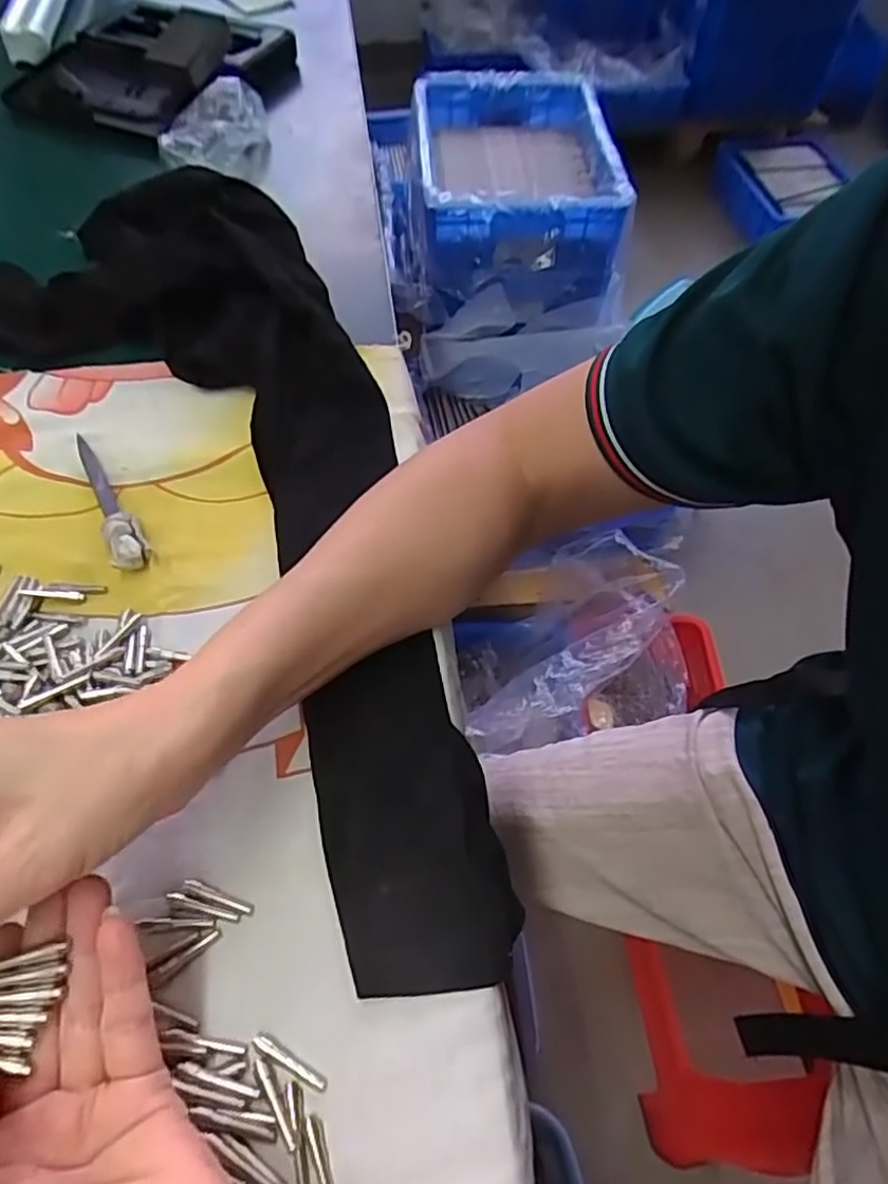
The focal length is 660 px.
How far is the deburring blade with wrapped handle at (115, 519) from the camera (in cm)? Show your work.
Opposite edges: (79, 434), (131, 572)
Real size: about 8.0 cm
Size in the image = sqrt((131 - 79)^2 + (572 - 434)^2) = 147 px
Distance = focal length * real size / size in the image = 660 * 8.0 / 147 = 35.9 cm
